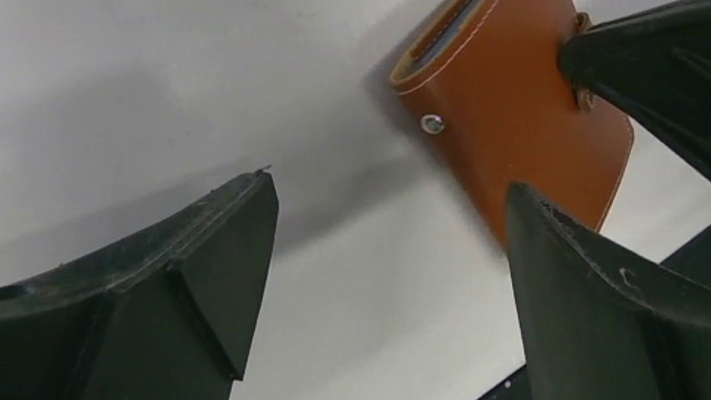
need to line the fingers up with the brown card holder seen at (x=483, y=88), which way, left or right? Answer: Right, as far as I can tell.
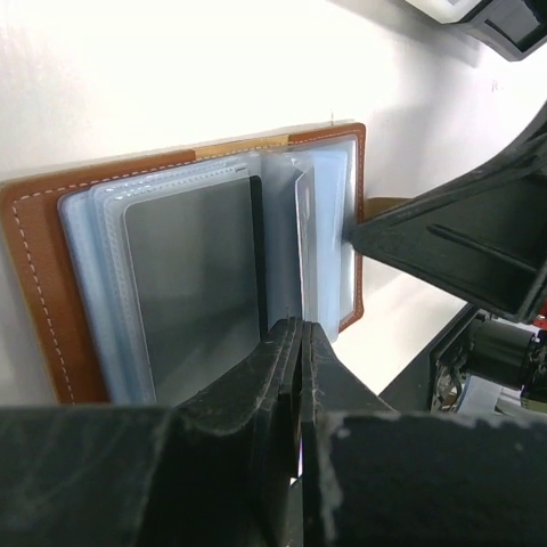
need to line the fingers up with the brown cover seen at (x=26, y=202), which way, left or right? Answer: Left, as far as I can tell.
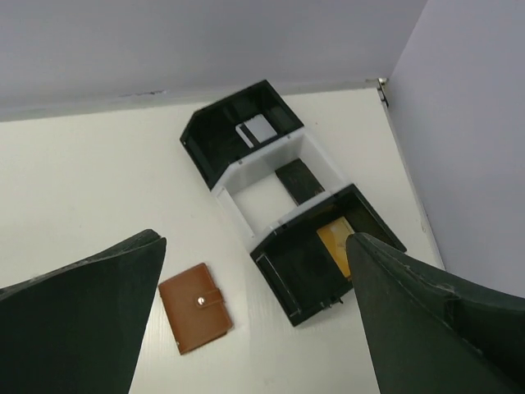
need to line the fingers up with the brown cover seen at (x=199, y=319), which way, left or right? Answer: Left, as far as I can tell.
